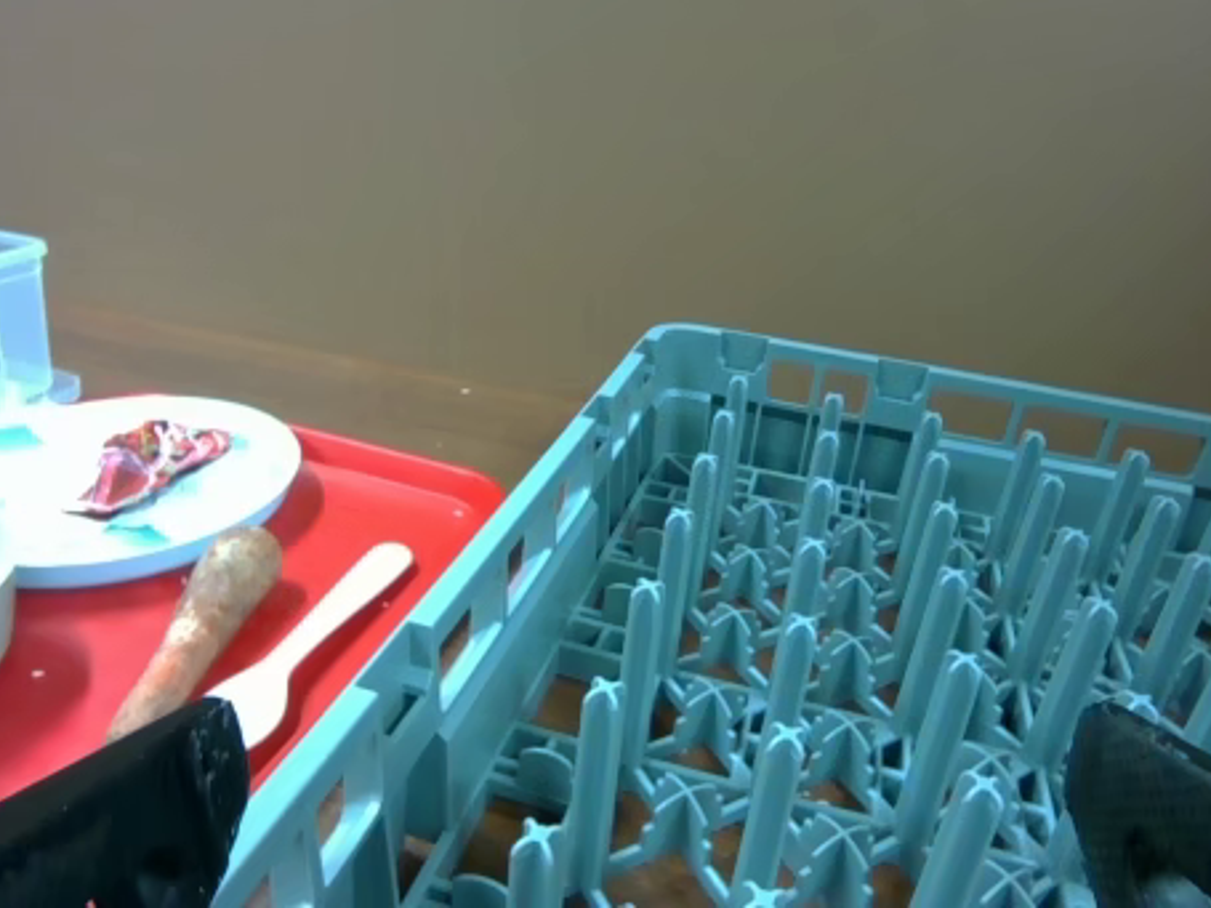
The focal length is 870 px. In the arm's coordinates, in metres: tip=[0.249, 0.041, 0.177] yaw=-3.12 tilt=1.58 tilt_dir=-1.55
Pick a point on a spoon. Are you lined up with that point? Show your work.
Spoon: at (320, 627)
Spot straight below the gripper: below the image
Error right in the image: about -0.130 m
Error up in the image: about 0.235 m
Image right, in the arm's axes = (cos(yaw), sin(yaw)) = (cos(-3.12), sin(-3.12)) = (-1.000, -0.022)
Image up, in the arm's axes = (-sin(yaw), cos(yaw)) = (0.022, -1.000)
Move = error right * image right + error up * image up = -0.130 * (-1.000, -0.022) + 0.235 * (0.022, -1.000) = (0.135, -0.232) m
Goal = tip + move = (0.249, 0.041) + (0.135, -0.232) = (0.384, -0.191) m
Distance to move = sqrt(0.135^2 + (-0.232)^2) = 0.268 m
Lined up (within 0.02 m)? 0.268 >= 0.02, so no
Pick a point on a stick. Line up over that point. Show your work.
Stick: at (200, 613)
Spot straight below the gripper: below the image
Error right in the image: about -0.172 m
Error up in the image: about 0.217 m
Image right, in the arm's axes = (cos(yaw), sin(yaw)) = (cos(-3.12), sin(-3.12)) = (-1.000, -0.022)
Image up, in the arm's axes = (-sin(yaw), cos(yaw)) = (0.022, -1.000)
Move = error right * image right + error up * image up = -0.172 * (-1.000, -0.022) + 0.217 * (0.022, -1.000) = (0.177, -0.213) m
Goal = tip + move = (0.249, 0.041) + (0.177, -0.213) = (0.426, -0.172) m
Distance to move = sqrt(0.177^2 + (-0.213)^2) = 0.277 m
Lined up before moving (within 0.02 m)? 0.277 >= 0.02, so no
